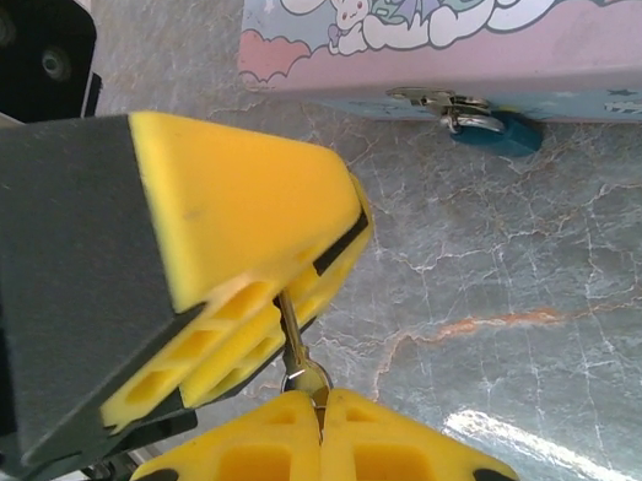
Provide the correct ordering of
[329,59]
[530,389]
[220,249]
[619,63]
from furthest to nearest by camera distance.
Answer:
[530,389] → [329,59] → [619,63] → [220,249]

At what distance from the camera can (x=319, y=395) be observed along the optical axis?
88 mm

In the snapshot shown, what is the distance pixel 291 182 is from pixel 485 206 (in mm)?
133

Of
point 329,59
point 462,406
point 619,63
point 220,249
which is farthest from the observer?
point 462,406

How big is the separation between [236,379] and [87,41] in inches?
4.39

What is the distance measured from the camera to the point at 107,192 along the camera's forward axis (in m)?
0.08

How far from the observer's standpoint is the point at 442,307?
21.1 cm

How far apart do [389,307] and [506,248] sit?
66mm

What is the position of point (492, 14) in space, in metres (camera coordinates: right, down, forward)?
(0.042, -0.055, 0.116)

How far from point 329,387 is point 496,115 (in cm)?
11.4

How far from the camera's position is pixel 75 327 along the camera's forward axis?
73mm

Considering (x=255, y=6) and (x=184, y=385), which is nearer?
(x=184, y=385)

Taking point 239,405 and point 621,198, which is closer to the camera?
point 621,198

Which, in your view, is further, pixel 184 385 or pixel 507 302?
pixel 507 302

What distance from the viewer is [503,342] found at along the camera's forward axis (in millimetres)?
190

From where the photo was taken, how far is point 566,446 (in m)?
0.17

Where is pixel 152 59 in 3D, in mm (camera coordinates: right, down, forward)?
(-154, -166, 436)

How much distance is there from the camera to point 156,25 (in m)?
0.43

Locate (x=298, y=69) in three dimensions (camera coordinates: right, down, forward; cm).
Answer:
(-0.8, -6.1, 16.9)

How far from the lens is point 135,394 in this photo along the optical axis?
8.0cm

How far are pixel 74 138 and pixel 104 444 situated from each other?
0.182ft

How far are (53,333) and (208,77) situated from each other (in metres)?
0.32

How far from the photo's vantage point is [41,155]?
3.13 inches
